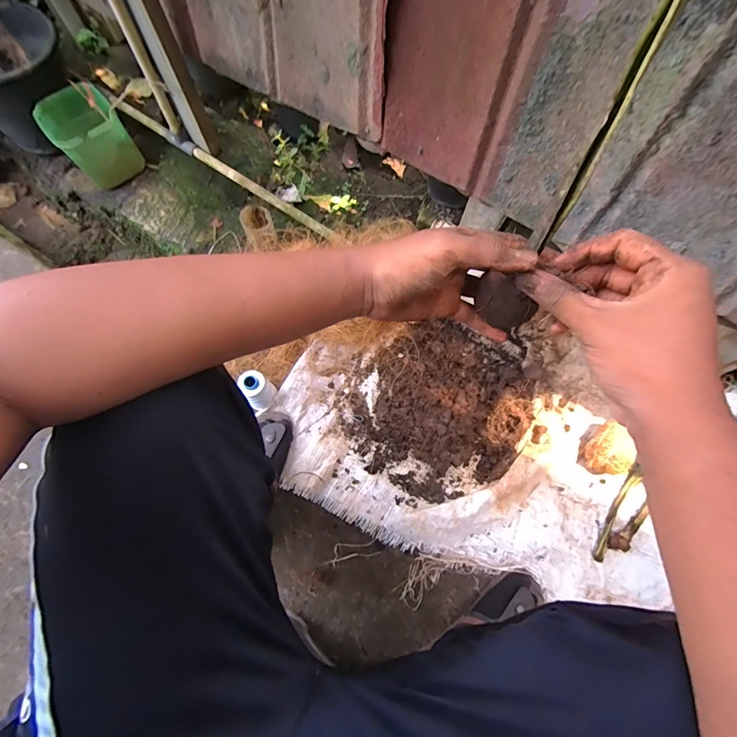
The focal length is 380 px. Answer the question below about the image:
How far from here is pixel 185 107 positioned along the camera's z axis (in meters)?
0.798

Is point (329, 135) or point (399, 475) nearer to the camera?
point (399, 475)

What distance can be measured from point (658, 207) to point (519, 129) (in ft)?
0.704

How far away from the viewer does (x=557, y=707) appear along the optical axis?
26.4cm

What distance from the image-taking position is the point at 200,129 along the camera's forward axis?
83.7 cm

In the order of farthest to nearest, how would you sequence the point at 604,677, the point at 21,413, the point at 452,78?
1. the point at 452,78
2. the point at 604,677
3. the point at 21,413

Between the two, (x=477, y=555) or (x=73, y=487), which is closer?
(x=73, y=487)

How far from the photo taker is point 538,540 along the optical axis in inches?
27.19

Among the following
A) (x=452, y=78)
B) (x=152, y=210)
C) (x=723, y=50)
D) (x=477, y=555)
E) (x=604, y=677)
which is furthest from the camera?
(x=152, y=210)

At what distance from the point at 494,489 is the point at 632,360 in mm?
541

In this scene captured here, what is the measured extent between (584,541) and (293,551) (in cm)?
53.6

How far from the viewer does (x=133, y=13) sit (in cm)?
66.0

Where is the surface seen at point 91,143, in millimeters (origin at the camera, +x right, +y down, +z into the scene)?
(-618, -502, 839)

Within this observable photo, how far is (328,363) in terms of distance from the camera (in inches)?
31.36

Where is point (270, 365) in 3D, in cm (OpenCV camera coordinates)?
(-19.8, -0.6, 76.3)

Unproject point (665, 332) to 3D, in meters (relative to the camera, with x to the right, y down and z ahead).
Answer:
(0.174, -0.021, 0.220)

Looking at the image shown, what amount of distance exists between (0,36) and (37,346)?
118.7cm

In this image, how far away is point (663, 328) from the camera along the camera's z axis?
0.220 metres

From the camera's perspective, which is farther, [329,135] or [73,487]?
[329,135]

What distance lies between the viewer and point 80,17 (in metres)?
0.916

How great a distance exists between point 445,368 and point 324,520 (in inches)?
15.15

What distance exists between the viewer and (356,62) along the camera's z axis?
57.8cm

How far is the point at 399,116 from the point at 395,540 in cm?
73.1
